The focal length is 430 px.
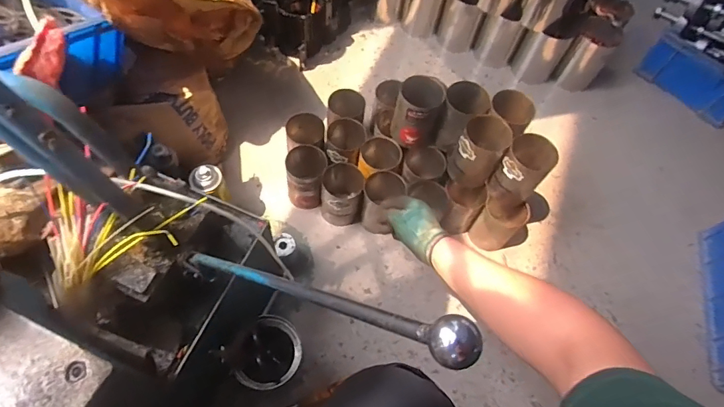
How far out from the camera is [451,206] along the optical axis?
949 millimetres

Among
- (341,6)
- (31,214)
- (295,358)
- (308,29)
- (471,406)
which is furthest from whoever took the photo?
(341,6)

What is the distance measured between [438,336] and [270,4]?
110.8 centimetres

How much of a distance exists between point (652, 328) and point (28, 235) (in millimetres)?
1177

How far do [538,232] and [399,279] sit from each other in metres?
0.353

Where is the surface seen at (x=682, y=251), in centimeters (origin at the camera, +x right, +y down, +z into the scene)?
(80.6, 12.3, 111.5)

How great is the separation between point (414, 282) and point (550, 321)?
463 millimetres

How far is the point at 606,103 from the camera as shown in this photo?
1.187 metres

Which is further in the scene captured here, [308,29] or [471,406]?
[308,29]

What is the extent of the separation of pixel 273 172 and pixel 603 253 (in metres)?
0.797

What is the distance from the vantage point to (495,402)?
0.839 meters

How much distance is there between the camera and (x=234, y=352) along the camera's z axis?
0.704 metres

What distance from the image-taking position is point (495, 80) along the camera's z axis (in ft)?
4.279

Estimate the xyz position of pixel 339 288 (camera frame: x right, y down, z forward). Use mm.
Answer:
(-50, 186, 923)

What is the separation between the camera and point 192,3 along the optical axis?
743mm

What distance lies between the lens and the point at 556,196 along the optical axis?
43.42 inches

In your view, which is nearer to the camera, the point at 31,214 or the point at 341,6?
the point at 31,214

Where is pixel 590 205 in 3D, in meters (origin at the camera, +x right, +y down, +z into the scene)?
(0.586, 0.007, 1.131)

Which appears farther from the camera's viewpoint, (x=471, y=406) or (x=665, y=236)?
(x=665, y=236)

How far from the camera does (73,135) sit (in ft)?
1.551

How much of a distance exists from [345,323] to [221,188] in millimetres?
383

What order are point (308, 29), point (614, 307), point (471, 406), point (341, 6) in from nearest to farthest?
point (471, 406), point (614, 307), point (308, 29), point (341, 6)

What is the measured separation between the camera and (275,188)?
1.036m
